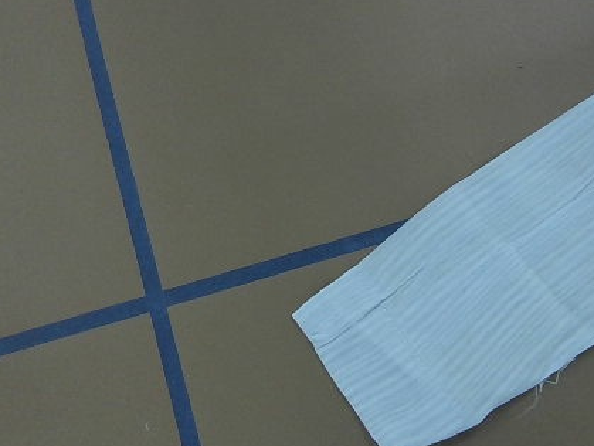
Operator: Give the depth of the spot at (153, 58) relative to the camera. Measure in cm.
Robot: 42.4 cm
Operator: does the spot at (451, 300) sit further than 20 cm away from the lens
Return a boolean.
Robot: true
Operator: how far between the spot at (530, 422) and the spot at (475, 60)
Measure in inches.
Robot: 8.8 in
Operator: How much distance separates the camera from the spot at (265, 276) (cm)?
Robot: 38.9 cm
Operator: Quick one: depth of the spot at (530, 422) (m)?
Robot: 0.362 m
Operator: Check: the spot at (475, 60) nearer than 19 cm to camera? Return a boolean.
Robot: false
